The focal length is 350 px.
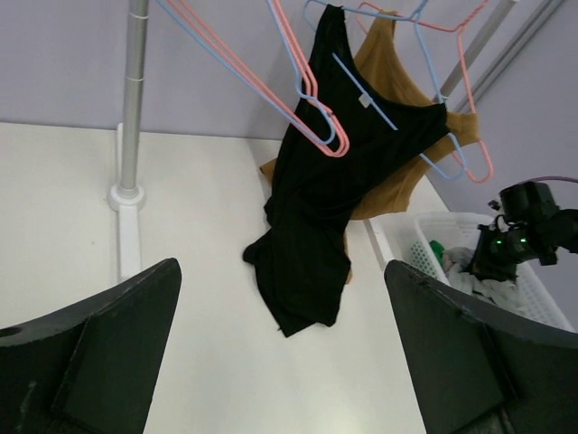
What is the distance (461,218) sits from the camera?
0.793 meters

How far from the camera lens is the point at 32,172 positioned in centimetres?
60.6

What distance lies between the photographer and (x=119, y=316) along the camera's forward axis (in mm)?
93

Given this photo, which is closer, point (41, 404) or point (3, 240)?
point (41, 404)

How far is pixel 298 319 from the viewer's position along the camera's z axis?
60.2 centimetres

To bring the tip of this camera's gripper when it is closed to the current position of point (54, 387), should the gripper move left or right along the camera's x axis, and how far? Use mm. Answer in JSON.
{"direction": "left", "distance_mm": 44}

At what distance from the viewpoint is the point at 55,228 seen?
22.09 inches

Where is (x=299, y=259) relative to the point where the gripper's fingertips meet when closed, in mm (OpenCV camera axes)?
(19, 53, 513)

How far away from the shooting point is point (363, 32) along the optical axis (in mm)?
702

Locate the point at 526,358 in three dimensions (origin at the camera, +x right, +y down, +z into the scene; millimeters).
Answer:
(43, 25, 63)

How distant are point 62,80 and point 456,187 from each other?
99.7 cm

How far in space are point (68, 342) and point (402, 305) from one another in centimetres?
10.5

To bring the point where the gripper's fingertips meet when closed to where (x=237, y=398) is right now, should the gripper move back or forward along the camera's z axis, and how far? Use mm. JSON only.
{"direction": "forward", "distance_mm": 354}

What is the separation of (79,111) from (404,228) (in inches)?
29.11

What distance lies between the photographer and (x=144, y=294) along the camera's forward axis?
0.109 meters

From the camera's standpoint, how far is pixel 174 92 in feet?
2.294

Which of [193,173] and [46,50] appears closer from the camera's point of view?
[46,50]

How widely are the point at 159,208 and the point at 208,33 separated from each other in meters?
0.324

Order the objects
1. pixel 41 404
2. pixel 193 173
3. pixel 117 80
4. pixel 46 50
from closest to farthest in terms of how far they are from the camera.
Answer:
1. pixel 41 404
2. pixel 46 50
3. pixel 117 80
4. pixel 193 173

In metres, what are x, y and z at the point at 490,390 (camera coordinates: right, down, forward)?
(0.043, 0.036, 0.074)

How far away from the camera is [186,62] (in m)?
0.654

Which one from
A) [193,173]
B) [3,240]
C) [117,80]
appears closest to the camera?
[3,240]

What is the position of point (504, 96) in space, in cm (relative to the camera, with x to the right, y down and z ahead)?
(54.9, -31.8, 89.3)

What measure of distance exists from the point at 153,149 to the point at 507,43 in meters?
0.870

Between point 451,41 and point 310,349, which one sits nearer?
point 310,349

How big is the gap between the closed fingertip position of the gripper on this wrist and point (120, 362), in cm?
7.3

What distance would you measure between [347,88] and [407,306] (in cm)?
52.4
